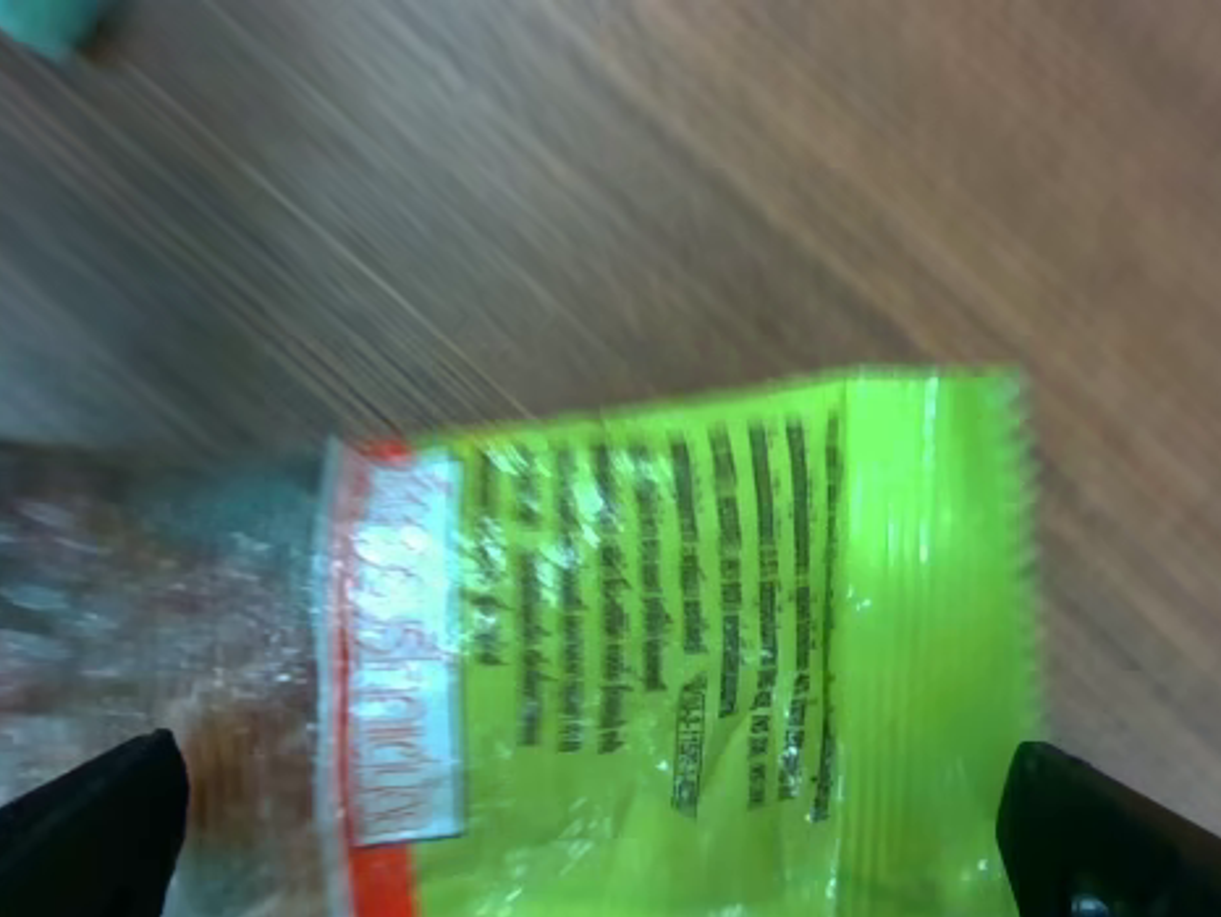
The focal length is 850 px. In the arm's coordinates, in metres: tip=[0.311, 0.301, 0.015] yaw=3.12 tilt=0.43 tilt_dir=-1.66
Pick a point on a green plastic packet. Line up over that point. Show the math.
Green plastic packet: pixel (679, 711)
Where the gripper would land: (589, 770)
Error right in the image ≈ 0.010 m
Error up in the image ≈ 0.006 m
Image right, in the arm's axes = (cos(yaw), sin(yaw)) = (cos(3.12), sin(3.12)) = (-1.000, 0.022)
Image up, in the arm's axes = (-sin(yaw), cos(yaw)) = (-0.022, -1.000)
Move = error right · image right + error up · image up = 0.010 · (-1.000, 0.022) + 0.006 · (-0.022, -1.000) = (-0.010, -0.006) m
Goal = tip + move = (0.311, 0.301) + (-0.010, -0.006) = (0.301, 0.295) m
Distance to move = √((-0.010)² + (-0.006)²) = 0.012 m
Lined up before the move (within 0.02 m)? 0.012 < 0.02, so yes
